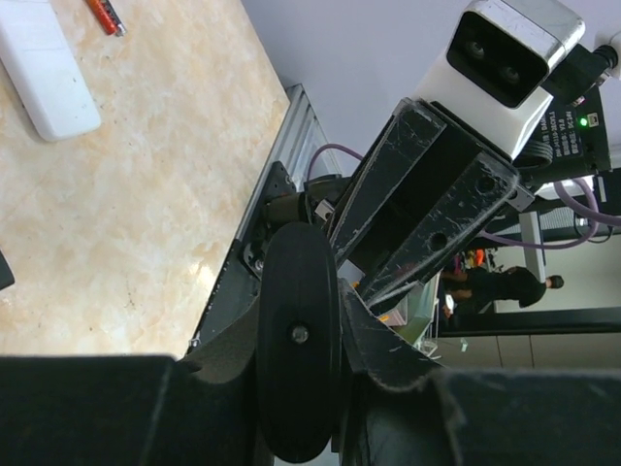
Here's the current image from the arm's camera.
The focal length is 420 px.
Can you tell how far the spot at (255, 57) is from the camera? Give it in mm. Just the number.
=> 660
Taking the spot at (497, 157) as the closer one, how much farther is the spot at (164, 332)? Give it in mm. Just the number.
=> 221
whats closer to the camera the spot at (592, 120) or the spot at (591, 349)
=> spot at (592, 120)
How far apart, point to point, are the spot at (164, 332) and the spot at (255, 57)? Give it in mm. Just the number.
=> 452
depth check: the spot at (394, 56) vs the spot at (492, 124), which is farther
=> spot at (394, 56)
